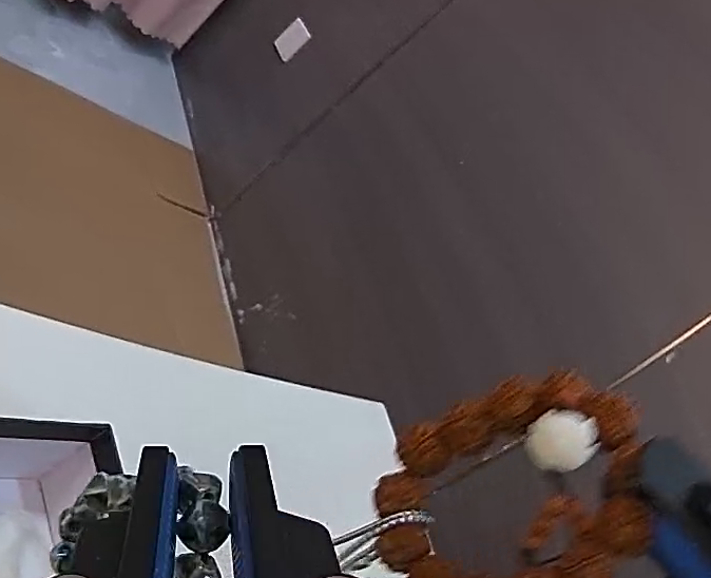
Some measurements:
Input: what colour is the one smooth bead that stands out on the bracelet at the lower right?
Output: white or cream
Input: How far back is the dark panelled wall at (563, 156) relative to the point at (576, 434), as seen by the camera in cm? Return JSON.
Output: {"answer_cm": 72.7}
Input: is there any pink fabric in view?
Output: Yes, there's some gathered pink fabric at the top left.
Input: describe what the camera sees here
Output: Gripper jaws at the bottom hold a beaded bracelet, with another bracelet of rough beads to the right, in front of a white surface and a large plain panelled surface.
Input: Now find how far the point at (307, 197) is from the dark panelled wall at (563, 156). (in cm) Return JSON.
Output: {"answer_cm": 50.6}
Input: How far does the point at (483, 382) lie from the point of view of this shot in cm? Return JSON.
Output: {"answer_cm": 88.3}
Input: distance the point at (503, 126) and the point at (576, 434)
(in cm) Return JSON.
Output: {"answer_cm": 87.6}
